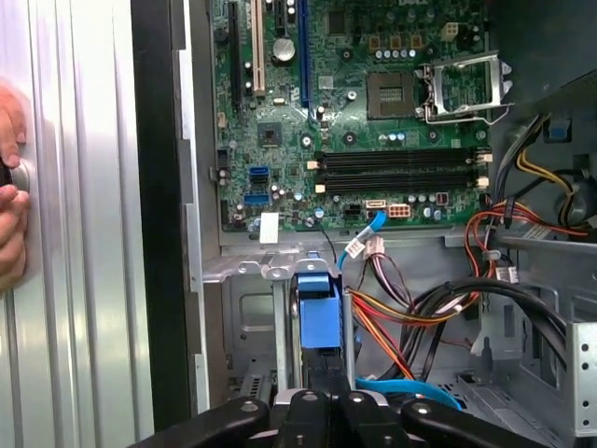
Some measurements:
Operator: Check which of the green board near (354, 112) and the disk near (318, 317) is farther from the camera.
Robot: green board
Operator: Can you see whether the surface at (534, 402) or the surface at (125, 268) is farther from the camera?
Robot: surface at (125, 268)
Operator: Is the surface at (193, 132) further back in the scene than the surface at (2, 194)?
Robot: No
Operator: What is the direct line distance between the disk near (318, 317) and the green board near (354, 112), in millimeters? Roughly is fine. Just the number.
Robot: 208
